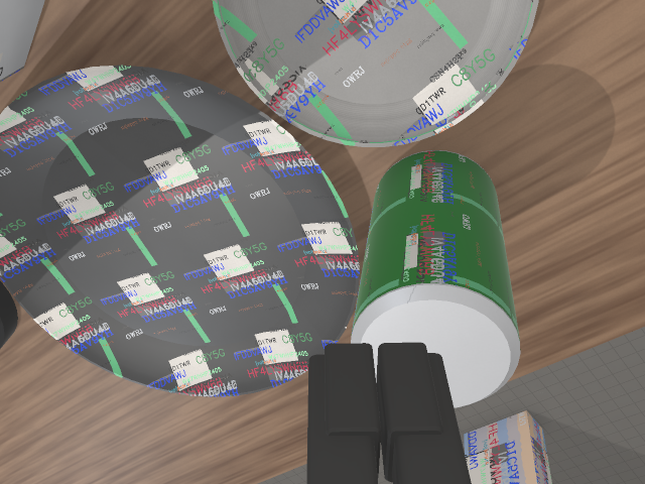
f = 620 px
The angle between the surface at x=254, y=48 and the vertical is 63 degrees.
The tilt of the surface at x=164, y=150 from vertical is 90 degrees.
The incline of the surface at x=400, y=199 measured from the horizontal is 90 degrees.
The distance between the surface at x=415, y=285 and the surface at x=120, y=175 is 21 centimetres.
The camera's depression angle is 55 degrees.
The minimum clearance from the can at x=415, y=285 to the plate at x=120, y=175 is 1 centimetre.
